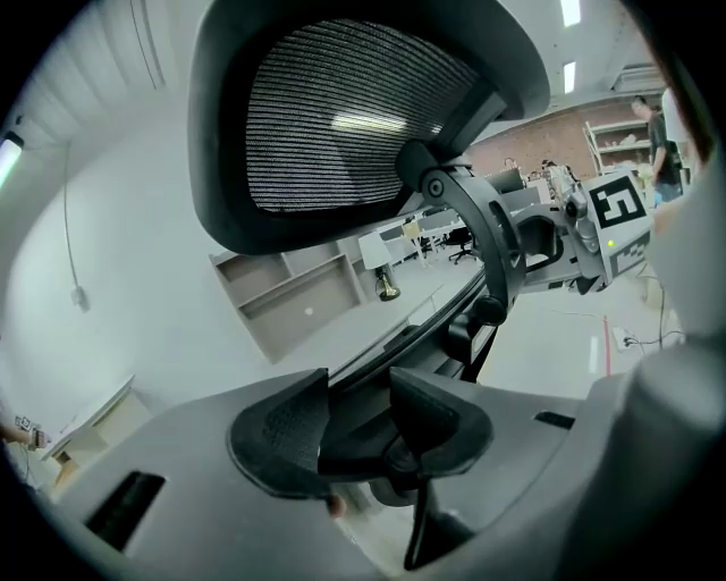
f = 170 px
Input: What's nearer the camera in this picture, the spot at pixel (252, 353) or the spot at pixel (457, 328)?
Output: the spot at pixel (457, 328)
Input: What's nearer the camera in this picture, the spot at pixel (290, 305) or the spot at pixel (480, 325)?
Output: the spot at pixel (480, 325)
Input: What's nearer the camera in this picture, the spot at pixel (263, 375) or the spot at pixel (204, 281)?
Output: the spot at pixel (204, 281)
